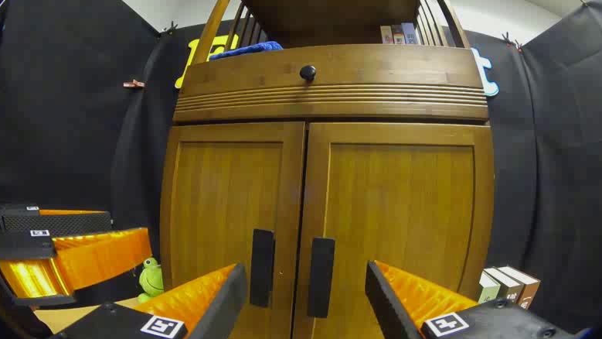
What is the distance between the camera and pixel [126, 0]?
0.965 m

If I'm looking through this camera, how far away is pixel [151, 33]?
0.963 m

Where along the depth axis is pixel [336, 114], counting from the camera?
0.358 m

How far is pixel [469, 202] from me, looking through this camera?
0.287 m

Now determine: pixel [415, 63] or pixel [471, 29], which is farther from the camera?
pixel [471, 29]

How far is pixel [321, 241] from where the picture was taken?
0.310 m

